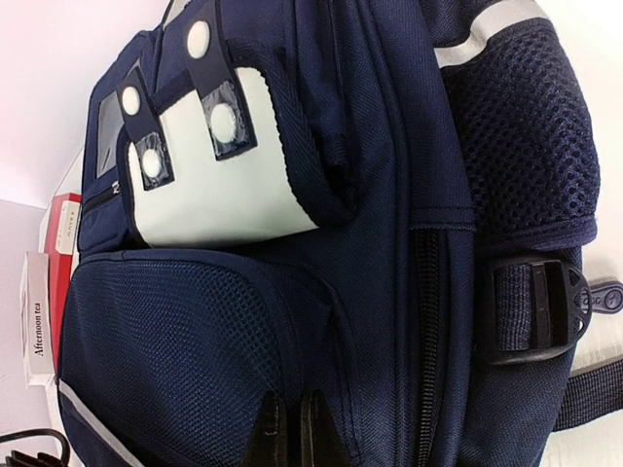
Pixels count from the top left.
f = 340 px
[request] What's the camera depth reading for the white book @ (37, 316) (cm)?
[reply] 41.8 cm from the camera.
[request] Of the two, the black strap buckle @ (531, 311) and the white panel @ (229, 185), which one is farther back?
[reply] It's the white panel.
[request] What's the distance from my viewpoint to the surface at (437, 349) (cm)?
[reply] Maybe 10.1 cm.
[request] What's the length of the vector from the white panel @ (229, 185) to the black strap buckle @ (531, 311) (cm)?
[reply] Close to 11.7 cm.
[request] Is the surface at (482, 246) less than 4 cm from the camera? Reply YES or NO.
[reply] NO.
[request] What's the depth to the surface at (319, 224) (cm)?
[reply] It's about 11.6 cm away.
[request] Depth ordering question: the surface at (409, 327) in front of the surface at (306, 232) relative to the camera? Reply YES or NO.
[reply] YES.
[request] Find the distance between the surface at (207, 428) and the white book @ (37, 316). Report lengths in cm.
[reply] 51.2 cm
